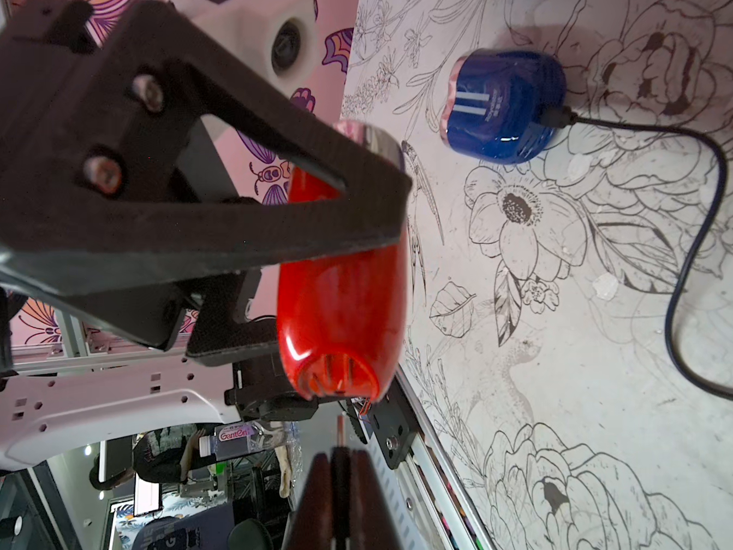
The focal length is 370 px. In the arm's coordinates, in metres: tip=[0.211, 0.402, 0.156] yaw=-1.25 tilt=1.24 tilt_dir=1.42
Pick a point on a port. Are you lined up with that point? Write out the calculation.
Port: pixel (335, 377)
Spot straight below the gripper: (688, 399)
Gap right in the image ≈ 0.006 m (measured parallel to the ground, though from here the point appears left of the landing spot)
Gap up in the image ≈ 0.025 m
Image right, in the arm's axes = (cos(yaw), sin(yaw)) = (cos(-1.25), sin(-1.25)) = (0.315, -0.949)
Image up, in the arm's axes = (-sin(yaw), cos(yaw)) = (0.949, 0.315)
Move = gap right × image right + gap up × image up = 0.006 × (0.315, -0.949) + 0.025 × (0.949, 0.315) = (0.026, 0.002) m
Target = tip + move = (0.211, 0.402) + (0.026, 0.002) = (0.237, 0.404) m
Distance to move = √(0.026² + 0.002²) = 0.026 m
Lined up (within 0.02 m)? 0.026 ≥ 0.02, so no
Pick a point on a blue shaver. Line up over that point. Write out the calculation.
Blue shaver: pixel (505, 105)
Spot straight below the gripper: (688, 399)
Gap right in the image ≈ -0.062 m
Gap up in the image ≈ 0.127 m
Image right, in the arm's axes = (cos(yaw), sin(yaw)) = (cos(-1.25), sin(-1.25)) = (0.315, -0.949)
Image up, in the arm's axes = (-sin(yaw), cos(yaw)) = (0.949, 0.315)
Move = gap right × image right + gap up × image up = -0.062 × (0.315, -0.949) + 0.127 × (0.949, 0.315) = (0.101, 0.099) m
Target = tip + move = (0.211, 0.402) + (0.101, 0.099) = (0.312, 0.501) m
Distance to move = √(0.101² + 0.099²) = 0.141 m
Lined up to begin with (within 0.02 m)? 0.141 ≥ 0.02, so no
